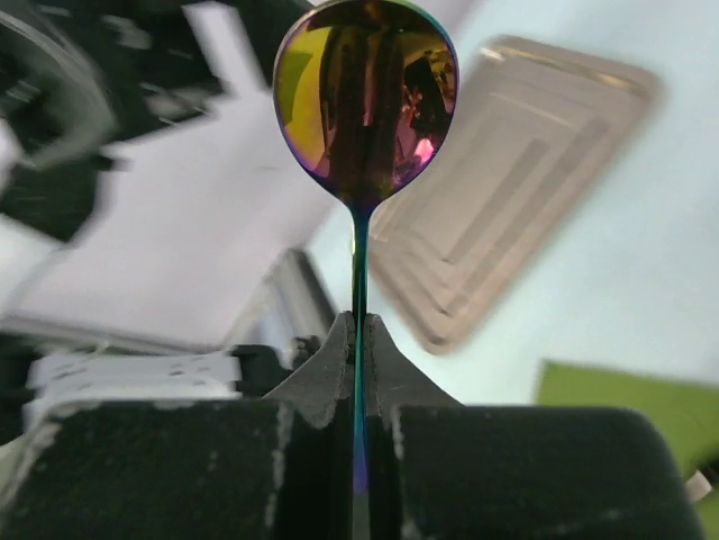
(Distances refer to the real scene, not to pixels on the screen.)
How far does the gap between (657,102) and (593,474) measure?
1.523 feet

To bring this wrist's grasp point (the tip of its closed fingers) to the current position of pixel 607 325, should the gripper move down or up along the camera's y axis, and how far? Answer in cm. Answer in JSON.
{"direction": "down", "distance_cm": 2.8}

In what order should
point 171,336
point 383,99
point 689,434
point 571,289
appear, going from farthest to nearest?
1. point 171,336
2. point 571,289
3. point 689,434
4. point 383,99

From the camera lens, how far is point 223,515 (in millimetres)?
30

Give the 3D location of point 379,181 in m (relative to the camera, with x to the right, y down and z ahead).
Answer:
(0.004, -0.024, 0.116)

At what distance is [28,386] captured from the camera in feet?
1.341

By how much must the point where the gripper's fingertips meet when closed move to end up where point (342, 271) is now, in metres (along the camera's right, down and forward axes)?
(-0.033, -0.019, 0.523)

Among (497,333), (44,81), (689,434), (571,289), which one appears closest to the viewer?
(44,81)

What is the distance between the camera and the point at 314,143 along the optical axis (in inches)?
4.22

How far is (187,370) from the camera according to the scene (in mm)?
489

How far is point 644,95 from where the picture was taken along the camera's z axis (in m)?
0.396

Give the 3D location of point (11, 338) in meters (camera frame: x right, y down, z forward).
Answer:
(-0.353, 0.065, 0.434)

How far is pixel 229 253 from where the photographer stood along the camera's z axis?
788 mm

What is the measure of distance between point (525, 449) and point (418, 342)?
47.8 cm

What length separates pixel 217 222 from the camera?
738mm

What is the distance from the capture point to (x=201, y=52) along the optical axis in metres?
0.238

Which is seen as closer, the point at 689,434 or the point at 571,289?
the point at 689,434

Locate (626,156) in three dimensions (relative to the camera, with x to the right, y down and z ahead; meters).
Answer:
(0.239, -0.106, 0.396)

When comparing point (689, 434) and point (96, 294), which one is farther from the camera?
point (96, 294)

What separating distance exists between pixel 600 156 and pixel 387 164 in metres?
0.378

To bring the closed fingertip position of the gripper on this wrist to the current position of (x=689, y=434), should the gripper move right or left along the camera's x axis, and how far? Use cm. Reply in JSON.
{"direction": "right", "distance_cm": 22.9}

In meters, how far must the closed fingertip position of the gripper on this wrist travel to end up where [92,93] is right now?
0.153

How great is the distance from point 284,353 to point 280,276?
0.155 m

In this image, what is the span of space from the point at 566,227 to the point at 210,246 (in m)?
0.576

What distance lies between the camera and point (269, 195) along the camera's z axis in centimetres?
74.3

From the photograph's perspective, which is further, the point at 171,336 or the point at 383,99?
the point at 171,336

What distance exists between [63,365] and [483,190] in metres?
0.485
